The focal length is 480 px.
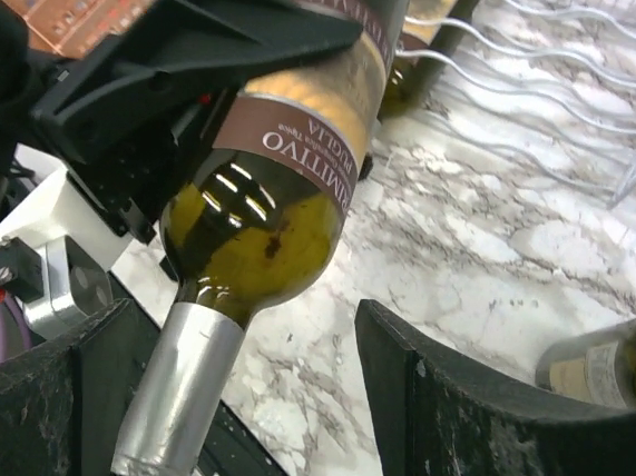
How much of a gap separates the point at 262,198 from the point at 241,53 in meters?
0.061

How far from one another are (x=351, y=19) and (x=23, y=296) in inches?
6.76

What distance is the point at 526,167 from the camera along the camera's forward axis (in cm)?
50.2

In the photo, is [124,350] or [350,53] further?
[350,53]

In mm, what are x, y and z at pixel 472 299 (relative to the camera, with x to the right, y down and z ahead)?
(144, 58, 472)

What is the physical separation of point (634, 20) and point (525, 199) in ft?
0.736

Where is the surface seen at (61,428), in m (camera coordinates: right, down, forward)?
(-0.049, 0.037, 0.087)

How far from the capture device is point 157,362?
157mm

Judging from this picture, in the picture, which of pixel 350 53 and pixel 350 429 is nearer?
pixel 350 53

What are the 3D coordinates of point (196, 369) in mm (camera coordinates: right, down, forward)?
(-40, 44, 156)

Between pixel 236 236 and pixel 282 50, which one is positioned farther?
pixel 282 50

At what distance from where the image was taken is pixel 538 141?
50.8 cm

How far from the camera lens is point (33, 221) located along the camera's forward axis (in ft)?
0.632

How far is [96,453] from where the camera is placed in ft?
0.342

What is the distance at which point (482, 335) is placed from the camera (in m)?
0.461

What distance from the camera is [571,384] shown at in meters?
0.346

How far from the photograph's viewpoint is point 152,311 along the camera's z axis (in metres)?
0.523

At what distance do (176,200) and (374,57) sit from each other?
0.347 feet

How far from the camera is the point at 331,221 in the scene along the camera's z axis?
0.602 ft

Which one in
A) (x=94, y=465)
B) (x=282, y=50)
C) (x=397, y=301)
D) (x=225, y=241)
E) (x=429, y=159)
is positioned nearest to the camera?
(x=94, y=465)

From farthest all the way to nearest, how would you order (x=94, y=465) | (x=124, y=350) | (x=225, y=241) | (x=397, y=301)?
(x=397, y=301)
(x=225, y=241)
(x=124, y=350)
(x=94, y=465)

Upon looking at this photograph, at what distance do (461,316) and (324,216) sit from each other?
1.075 ft

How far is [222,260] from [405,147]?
0.398m
